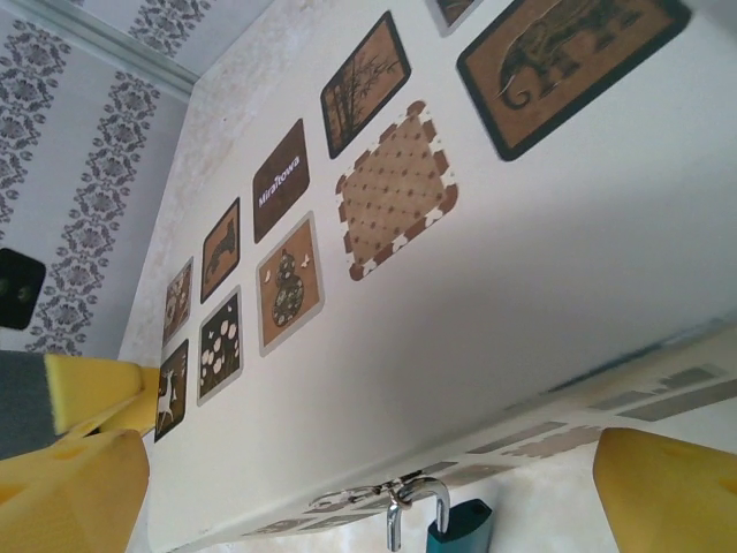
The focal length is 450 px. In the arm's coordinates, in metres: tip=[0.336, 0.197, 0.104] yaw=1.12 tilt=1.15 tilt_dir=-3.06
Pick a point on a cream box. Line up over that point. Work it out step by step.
Cream box: pixel (507, 265)
Where the gripper would land: (398, 454)
Offset right in the picture ≈ 0.033 m
Offset up in the picture ≈ 0.033 m
Picture right, in the arm's axes = (cos(yaw), sin(yaw)) = (cos(1.12), sin(1.12)) = (0.436, 0.900)
Picture up, in the arm's axes = (-sin(yaw), cos(yaw)) = (-0.900, 0.436)
Move = offset right × picture right + offset up × picture up = 0.033 × (0.436, 0.900) + 0.033 × (-0.900, 0.436) = (-0.015, 0.044) m
Target = tip + move = (0.336, 0.197) + (-0.015, 0.044) = (0.321, 0.241) m
Distance to move = √((-0.015)² + 0.044²) = 0.046 m
Lined up to begin with (within 0.02 m)? 0.046 ≥ 0.02, so no
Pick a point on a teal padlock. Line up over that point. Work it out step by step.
Teal padlock: pixel (463, 527)
Where the gripper would land: (398, 454)
Offset right in the picture ≈ -0.033 m, ignoring height (the point only appears right of the landing spot because of the viewpoint)
Offset up in the picture ≈ -0.017 m
Picture right, in the arm's axes = (cos(yaw), sin(yaw)) = (cos(1.12), sin(1.12)) = (0.436, 0.900)
Picture up, in the arm's axes = (-sin(yaw), cos(yaw)) = (-0.900, 0.436)
Move = offset right × picture right + offset up × picture up = -0.033 × (0.436, 0.900) + (-0.017) × (-0.900, 0.436) = (0.001, -0.037) m
Target = tip + move = (0.336, 0.197) + (0.001, -0.037) = (0.337, 0.160) m
Distance to move = √(0.001² + (-0.037)²) = 0.037 m
Lined up to begin with (within 0.02 m)? 0.037 ≥ 0.02, so no
